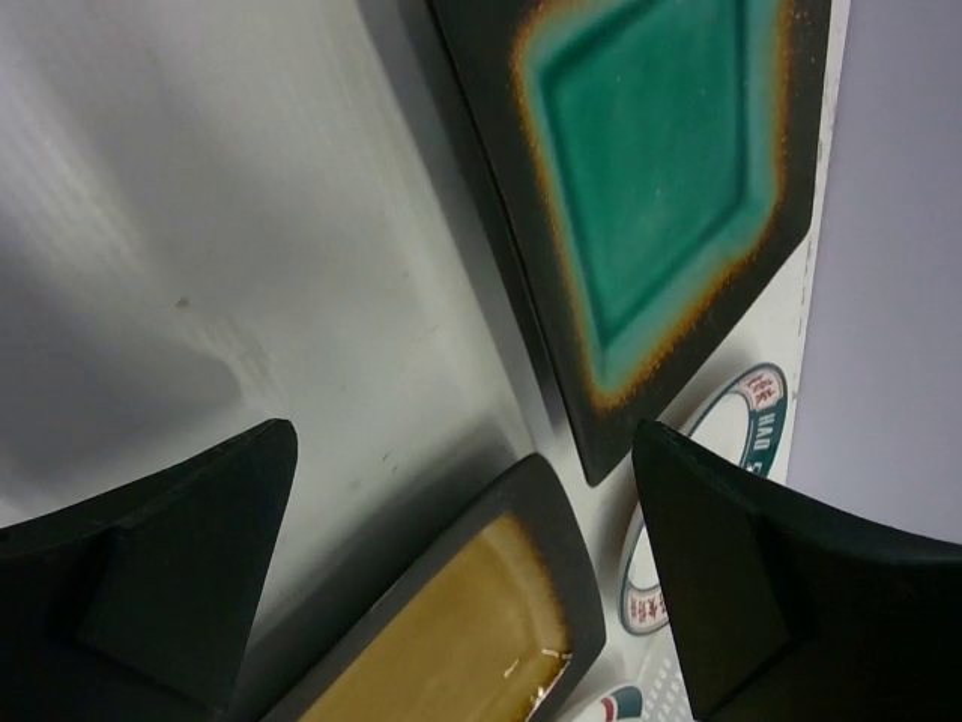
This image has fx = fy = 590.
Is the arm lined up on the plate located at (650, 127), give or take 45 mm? No.
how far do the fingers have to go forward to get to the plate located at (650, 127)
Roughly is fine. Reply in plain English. Counting only the direction the gripper points, the plate located at (650, 127) is ahead of the jaw tips by 12 cm.
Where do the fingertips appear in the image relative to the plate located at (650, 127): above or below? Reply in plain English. The fingertips appear below the plate located at (650, 127) in the image.
